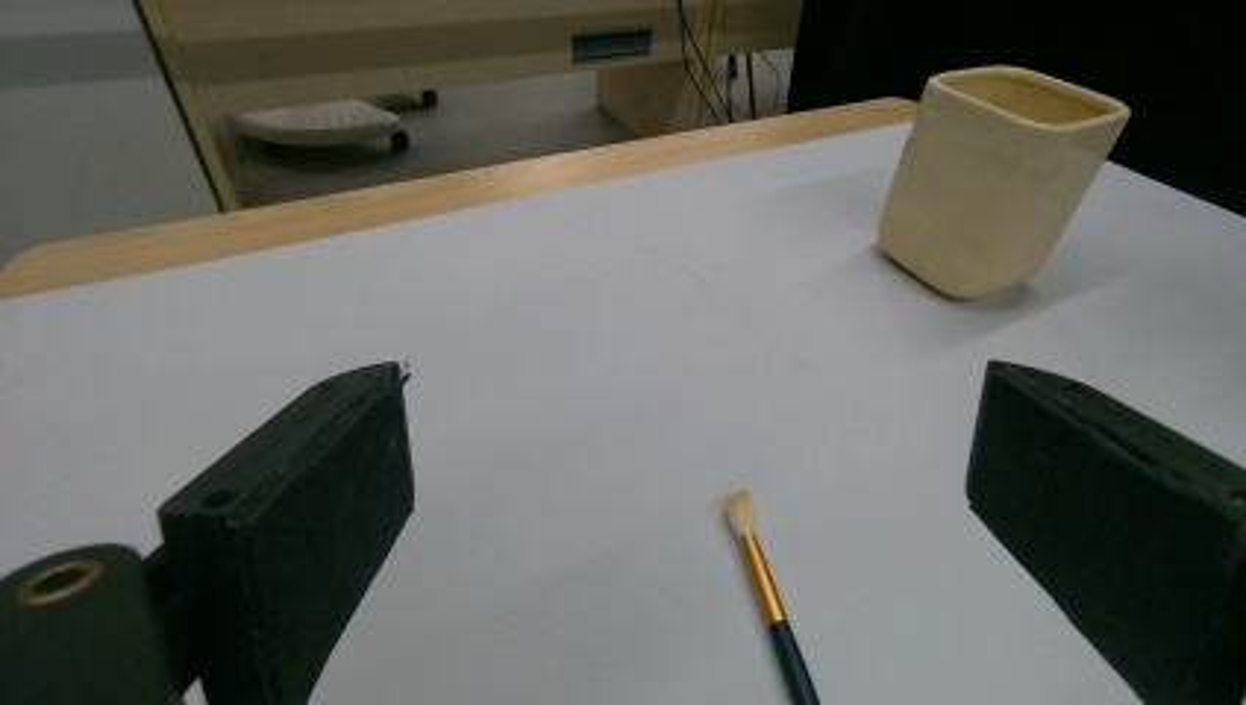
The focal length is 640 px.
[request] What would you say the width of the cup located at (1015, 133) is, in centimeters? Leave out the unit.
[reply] 9.8
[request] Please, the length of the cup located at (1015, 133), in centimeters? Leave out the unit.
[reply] 13.8
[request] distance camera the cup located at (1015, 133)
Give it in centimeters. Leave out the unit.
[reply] 31.1
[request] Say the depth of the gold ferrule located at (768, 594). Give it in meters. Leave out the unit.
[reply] 0.227
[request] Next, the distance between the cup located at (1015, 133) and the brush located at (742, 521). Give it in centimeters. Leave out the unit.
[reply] 23.5
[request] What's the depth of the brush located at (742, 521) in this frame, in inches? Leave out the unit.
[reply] 9.9
